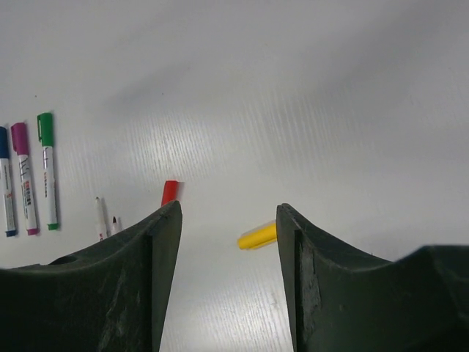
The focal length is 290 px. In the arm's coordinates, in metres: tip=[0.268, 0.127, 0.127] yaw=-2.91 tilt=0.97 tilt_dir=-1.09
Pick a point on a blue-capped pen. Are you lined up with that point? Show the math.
Blue-capped pen: at (5, 179)
Where the gripper would land if lowered straight down: (281, 198)
Error right in the picture ≈ -0.350 m
Error up in the picture ≈ 0.019 m
Picture right, in the arm's axes = (cos(yaw), sin(yaw)) = (cos(-2.91), sin(-2.91)) = (-0.973, -0.230)
Picture up, in the arm's axes = (-sin(yaw), cos(yaw)) = (0.230, -0.973)
Move = error right · picture right + error up · picture up = -0.350 · (-0.973, -0.230) + 0.019 · (0.230, -0.973) = (0.345, 0.062) m
Goal = tip + move = (0.268, 0.127) + (0.345, 0.062) = (0.613, 0.189) m
Distance to move = √(0.345² + 0.062²) = 0.351 m
Lined up (within 0.02 m)? 0.351 ≥ 0.02, so no
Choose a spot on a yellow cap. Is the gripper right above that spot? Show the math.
Yellow cap: at (262, 236)
Where the gripper would land if lowered straight down: (281, 198)
Error right in the picture ≈ -0.015 m
Error up in the picture ≈ -0.033 m
Picture right, in the arm's axes = (cos(yaw), sin(yaw)) = (cos(-2.91), sin(-2.91)) = (-0.973, -0.230)
Picture up, in the arm's axes = (-sin(yaw), cos(yaw)) = (0.230, -0.973)
Move = error right · picture right + error up · picture up = -0.015 · (-0.973, -0.230) + (-0.033) · (0.230, -0.973) = (0.007, 0.036) m
Goal = tip + move = (0.268, 0.127) + (0.007, 0.036) = (0.275, 0.163) m
Distance to move = √(0.007² + 0.036²) = 0.037 m
Lined up (within 0.02 m)? 0.037 ≥ 0.02, so no
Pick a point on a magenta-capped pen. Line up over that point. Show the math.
Magenta-capped pen: at (18, 128)
Where the gripper would land if lowered straight down: (281, 198)
Error right in the picture ≈ -0.326 m
Error up in the picture ≈ 0.081 m
Picture right, in the arm's axes = (cos(yaw), sin(yaw)) = (cos(-2.91), sin(-2.91)) = (-0.973, -0.230)
Picture up, in the arm's axes = (-sin(yaw), cos(yaw)) = (0.230, -0.973)
Move = error right · picture right + error up · picture up = -0.326 · (-0.973, -0.230) + 0.081 · (0.230, -0.973) = (0.336, -0.004) m
Goal = tip + move = (0.268, 0.127) + (0.336, -0.004) = (0.604, 0.123) m
Distance to move = √(0.336² + (-0.004)²) = 0.336 m
Lined up already (within 0.02 m)? 0.336 ≥ 0.02, so no
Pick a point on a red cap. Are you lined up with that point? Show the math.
Red cap: at (171, 186)
Where the gripper would land if lowered straight down: (281, 198)
Error right in the picture ≈ -0.108 m
Error up in the picture ≈ 0.010 m
Picture right, in the arm's axes = (cos(yaw), sin(yaw)) = (cos(-2.91), sin(-2.91)) = (-0.973, -0.230)
Picture up, in the arm's axes = (-sin(yaw), cos(yaw)) = (0.230, -0.973)
Move = error right · picture right + error up · picture up = -0.108 · (-0.973, -0.230) + 0.010 · (0.230, -0.973) = (0.107, 0.015) m
Goal = tip + move = (0.268, 0.127) + (0.107, 0.015) = (0.375, 0.142) m
Distance to move = √(0.107² + 0.015²) = 0.108 m
Lined up (within 0.02 m)? 0.108 ≥ 0.02, so no
